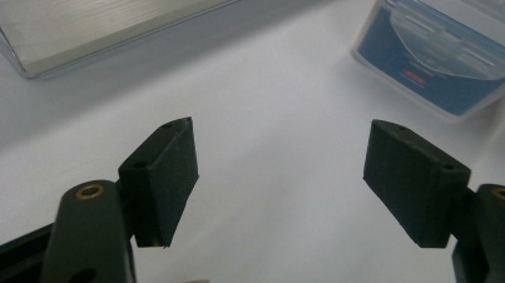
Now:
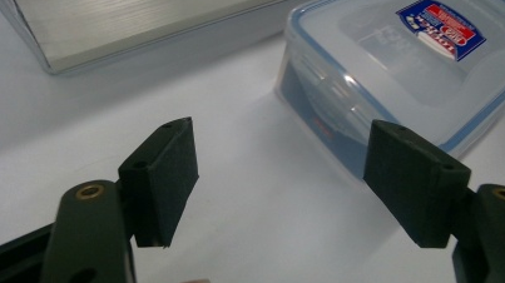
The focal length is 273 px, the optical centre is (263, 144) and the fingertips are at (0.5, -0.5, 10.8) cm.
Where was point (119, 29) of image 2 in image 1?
[96, 28]
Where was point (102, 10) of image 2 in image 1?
[77, 9]
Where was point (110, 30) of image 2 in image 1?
[87, 30]
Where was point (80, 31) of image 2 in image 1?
[55, 33]
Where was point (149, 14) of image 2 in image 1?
[129, 10]
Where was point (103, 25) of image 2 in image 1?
[79, 25]
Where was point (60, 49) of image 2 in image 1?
[35, 52]
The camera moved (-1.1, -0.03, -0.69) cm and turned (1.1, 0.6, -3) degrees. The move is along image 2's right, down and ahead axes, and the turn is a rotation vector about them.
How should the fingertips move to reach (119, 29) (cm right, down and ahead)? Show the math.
Same point in image 1: (96, 28)
Lens distortion: small
Corrected for the turn = (96, 28) rotated by (-1.1, -0.6, 3) degrees = (100, 25)
Disparity in x = 100 - 119 = -19 px
Pixels from centre = 100 - 263 = -163 px
Depth = (focal length * move right - pixels from centre * move ahead) / disparity = (273 * (-1.1) - (-163) * (-0.69)) / (-19) = (-300.3 - 112.47) / (-19) = -412.77 / (-19) = 21.7 cm
Right of the camera = (x - centre x) * depth / focal length = (119 - 263) * 21.7 / 273 = -11.4 cm
Down from the camera = (y - centre y) * depth / focal length = (29 - 144) * 21.7 / 273 = -9.1 cm
Offset = (right, down, depth) - fingertips = (-11.4, -9.1, 21.7) - (0.5, -0.5, 10.8) = (-11.9, -8.6, 10.9) cm
Between the fingers? no
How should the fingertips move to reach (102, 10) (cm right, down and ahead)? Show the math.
Same point in image 1: (77, 9)
Lens distortion: small
Corrected for the turn = (77, 9) rotated by (-1.1, -0.6, 3) degrees = (82, 5)
Disparity in x = 82 - 102 = -20 px
Pixels from centre = 82 - 263 = -181 px
Depth = (focal length * move right - pixels from centre * move ahead) / disparity = (273 * (-1.1) - (-181) * (-0.69)) / (-20) = (-300.3 - 124.89) / (-20) = -425.19 / (-20) = 21.3 cm
Right of the camera ≈ -12.8 cm
Down from the camera ≈ -10.5 cm
Offset = (right, down, depth) - fingertips = (-12.8, -10.5, 21.3) - (0.5, -0.5, 10.8) = (-13.3, -10.0, 10.5) cm
Between the fingers? no
